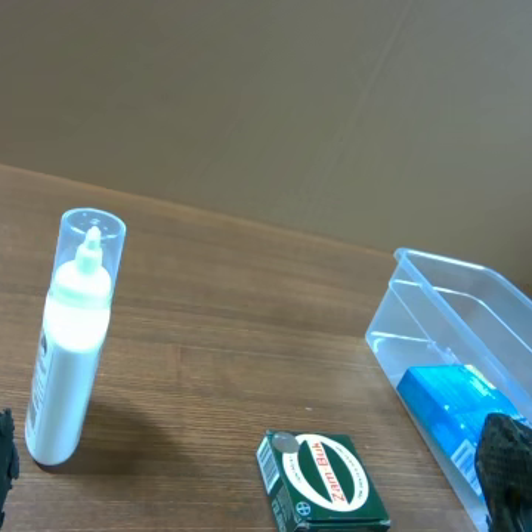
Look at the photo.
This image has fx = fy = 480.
(1) Let me check the distance from the container at (457, 318) to the bottle at (76, 322). I need it in inches.
Solution: 11.3 inches
(2) Determine whether the bottle at (76, 322) is wider than 2 inches. Yes or no?
Solution: no
